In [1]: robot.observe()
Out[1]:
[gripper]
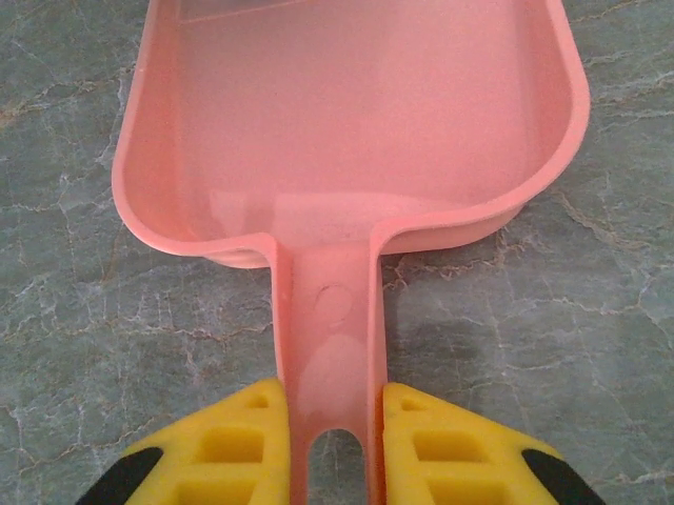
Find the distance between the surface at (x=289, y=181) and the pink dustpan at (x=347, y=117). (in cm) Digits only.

3.1

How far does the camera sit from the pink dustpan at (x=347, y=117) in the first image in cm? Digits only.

14.7

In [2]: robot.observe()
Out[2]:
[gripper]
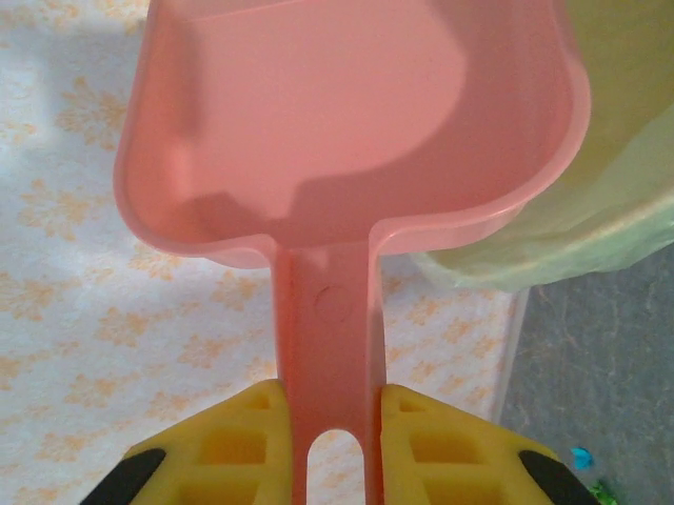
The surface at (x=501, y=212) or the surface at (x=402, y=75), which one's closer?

surface at (x=501, y=212)

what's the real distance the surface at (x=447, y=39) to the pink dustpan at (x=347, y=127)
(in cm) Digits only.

4.8

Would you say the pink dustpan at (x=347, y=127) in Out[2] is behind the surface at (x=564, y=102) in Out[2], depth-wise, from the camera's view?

yep

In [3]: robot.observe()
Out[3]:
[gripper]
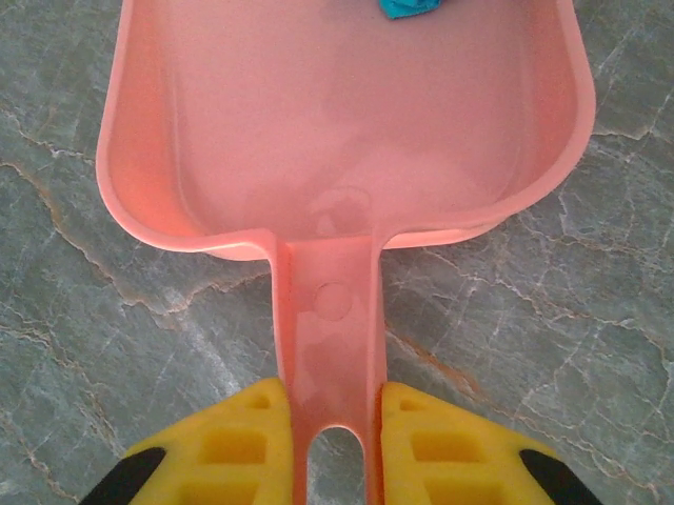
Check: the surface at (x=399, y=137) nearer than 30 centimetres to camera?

yep

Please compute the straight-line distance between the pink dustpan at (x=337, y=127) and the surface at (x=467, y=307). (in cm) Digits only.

7.4

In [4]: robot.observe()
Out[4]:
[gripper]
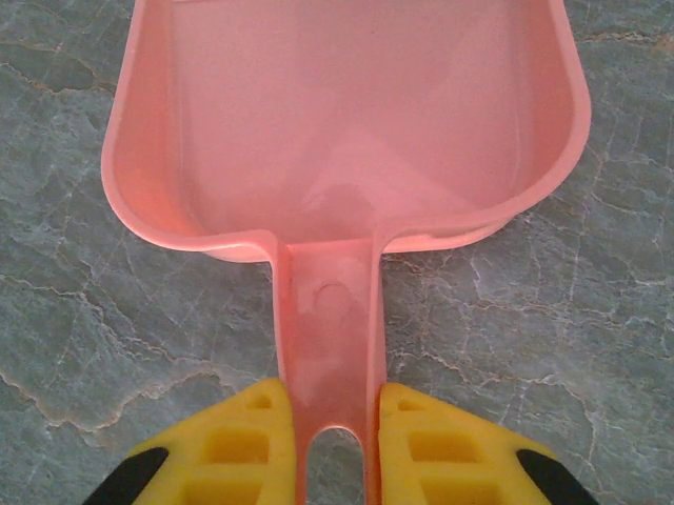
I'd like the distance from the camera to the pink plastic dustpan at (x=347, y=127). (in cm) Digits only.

14.4

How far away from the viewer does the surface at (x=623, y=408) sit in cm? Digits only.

11.9

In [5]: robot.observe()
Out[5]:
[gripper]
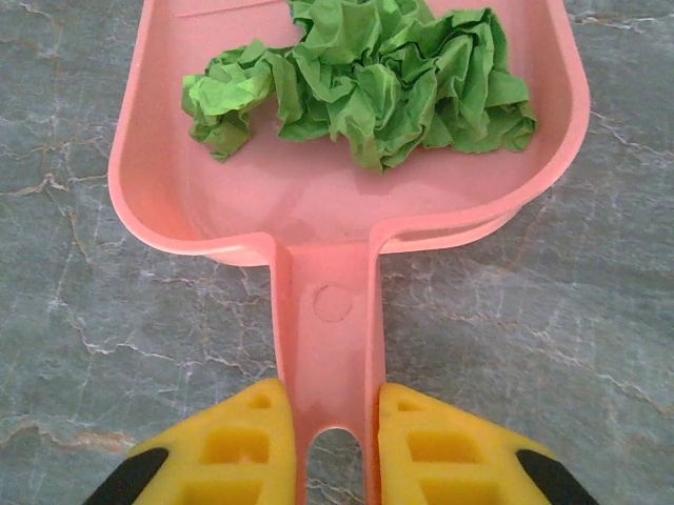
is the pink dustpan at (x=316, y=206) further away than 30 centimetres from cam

nope

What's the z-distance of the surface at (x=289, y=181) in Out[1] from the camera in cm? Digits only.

14.5

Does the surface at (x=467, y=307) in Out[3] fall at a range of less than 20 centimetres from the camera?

yep

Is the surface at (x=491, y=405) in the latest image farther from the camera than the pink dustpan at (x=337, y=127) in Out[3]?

nope

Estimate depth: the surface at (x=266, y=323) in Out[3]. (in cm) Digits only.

13.5

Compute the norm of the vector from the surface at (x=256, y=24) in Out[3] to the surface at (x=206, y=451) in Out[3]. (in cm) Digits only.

14.7

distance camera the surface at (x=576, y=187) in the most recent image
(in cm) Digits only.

12.7

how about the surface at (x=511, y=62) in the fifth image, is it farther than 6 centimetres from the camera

yep

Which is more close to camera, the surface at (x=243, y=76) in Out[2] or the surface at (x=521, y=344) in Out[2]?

surface at (x=243, y=76) in Out[2]

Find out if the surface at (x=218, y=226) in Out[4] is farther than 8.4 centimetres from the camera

yep

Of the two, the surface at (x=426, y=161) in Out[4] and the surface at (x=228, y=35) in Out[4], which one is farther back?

surface at (x=228, y=35) in Out[4]

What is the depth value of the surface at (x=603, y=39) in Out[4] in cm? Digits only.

14.4

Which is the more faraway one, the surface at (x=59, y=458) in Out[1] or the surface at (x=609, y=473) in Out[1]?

surface at (x=59, y=458) in Out[1]

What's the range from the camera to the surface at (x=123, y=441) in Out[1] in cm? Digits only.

13.5

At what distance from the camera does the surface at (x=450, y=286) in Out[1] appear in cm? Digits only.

12.8

